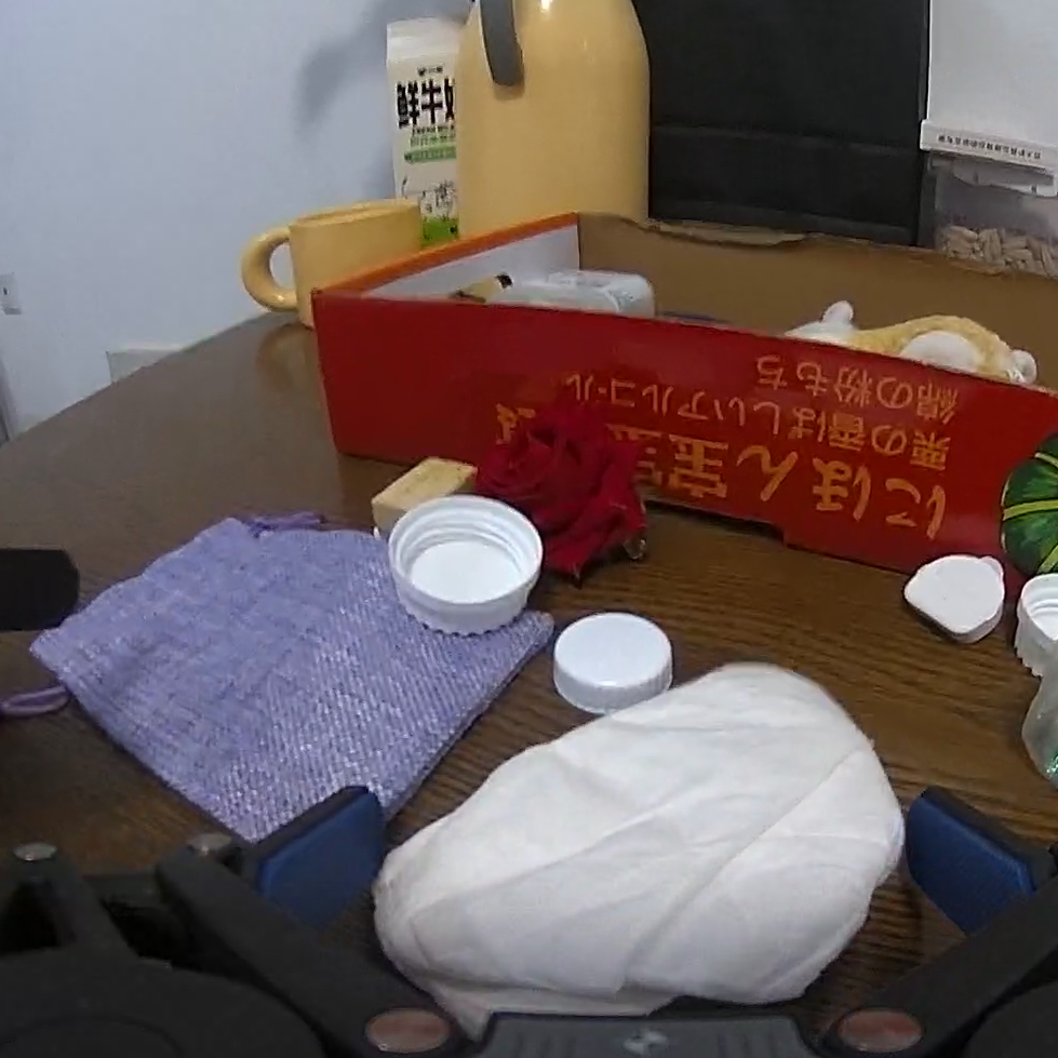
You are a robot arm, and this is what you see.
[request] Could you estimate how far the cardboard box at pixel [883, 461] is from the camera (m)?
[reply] Roughly 0.227 m from the viewpoint.
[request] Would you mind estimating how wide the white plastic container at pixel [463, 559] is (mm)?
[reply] It measures about 40 mm.
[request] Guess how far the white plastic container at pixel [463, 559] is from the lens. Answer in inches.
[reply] About 8.2 in from the camera.
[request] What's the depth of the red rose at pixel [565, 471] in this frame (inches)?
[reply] The depth is 9.2 in.
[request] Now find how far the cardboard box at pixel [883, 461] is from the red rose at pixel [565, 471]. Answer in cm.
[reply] Best guess: 9.4 cm.
